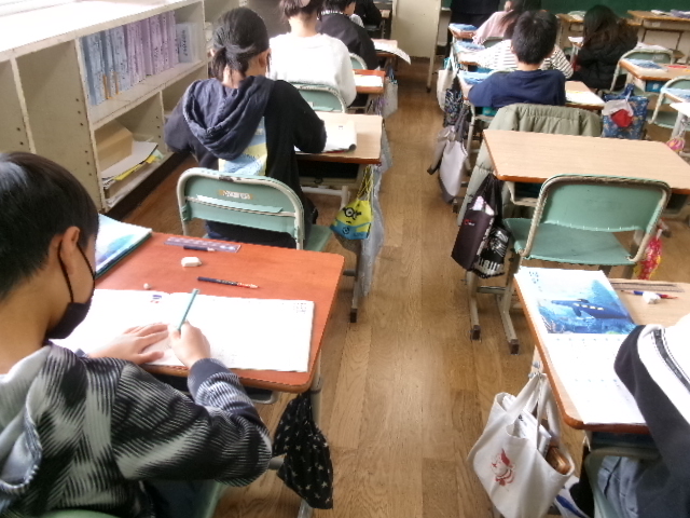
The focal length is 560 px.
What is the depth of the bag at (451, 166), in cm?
249.7
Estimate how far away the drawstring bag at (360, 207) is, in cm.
166.4
